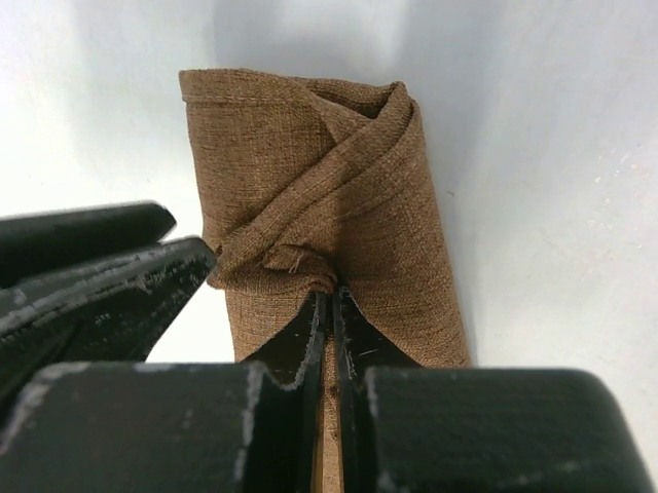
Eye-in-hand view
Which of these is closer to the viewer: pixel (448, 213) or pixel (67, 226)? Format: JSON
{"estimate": "pixel (67, 226)"}
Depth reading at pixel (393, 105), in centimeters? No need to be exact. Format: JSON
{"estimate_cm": 12}
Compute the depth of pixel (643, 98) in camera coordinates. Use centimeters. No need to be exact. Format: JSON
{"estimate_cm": 11}
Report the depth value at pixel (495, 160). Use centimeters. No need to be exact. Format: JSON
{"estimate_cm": 13}
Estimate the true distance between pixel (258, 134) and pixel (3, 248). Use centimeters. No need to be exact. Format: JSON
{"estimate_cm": 7}
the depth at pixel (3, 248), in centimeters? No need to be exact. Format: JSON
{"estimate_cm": 9}
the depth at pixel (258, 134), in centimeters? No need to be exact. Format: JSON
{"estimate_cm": 13}
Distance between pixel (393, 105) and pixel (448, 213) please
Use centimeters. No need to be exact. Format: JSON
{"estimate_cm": 4}
